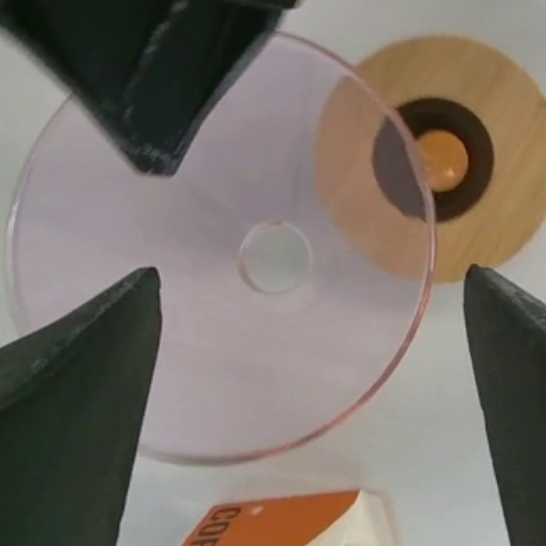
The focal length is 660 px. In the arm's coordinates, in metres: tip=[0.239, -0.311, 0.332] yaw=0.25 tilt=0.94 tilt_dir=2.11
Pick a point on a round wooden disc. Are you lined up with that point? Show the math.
Round wooden disc: at (466, 73)
Where the gripper would land if it went straight down: (450, 236)
Gap right in the image ≈ 0.008 m
Gap up in the image ≈ 0.077 m
Image right, in the arm's axes = (cos(yaw), sin(yaw)) = (cos(0.25), sin(0.25)) = (0.969, 0.247)
Image up, in the arm's axes = (-sin(yaw), cos(yaw)) = (-0.247, 0.969)
Move = gap right * image right + gap up * image up = 0.008 * (0.969, 0.247) + 0.077 * (-0.247, 0.969) = (-0.011, 0.077) m
Target = tip + move = (0.239, -0.311) + (-0.011, 0.077) = (0.228, -0.234) m
Distance to move = sqrt((-0.011)^2 + 0.077^2) = 0.078 m
Lined up (within 0.02 m)? 0.078 >= 0.02, so no
